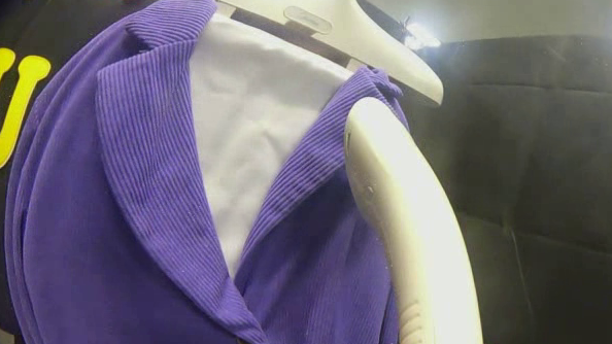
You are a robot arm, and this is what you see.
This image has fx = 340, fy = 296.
Is distance camera to the white garment steamer at <422, 268> smaller than 20 centimeters? Reply YES or NO. YES
I'd like to know the distance between the white garment steamer at <422, 268> and the point at <219, 183>. 17.2 centimeters
Q: distance between the point at <402, 233> and the white inner cloth at <253, 123>? 17.0 centimeters
Depth to the white inner cloth at <253, 123>, please. 25.7 centimeters
Judge whether the point at <170, 149> lies more than 10 centimeters away from the camera. Reply YES or NO. YES
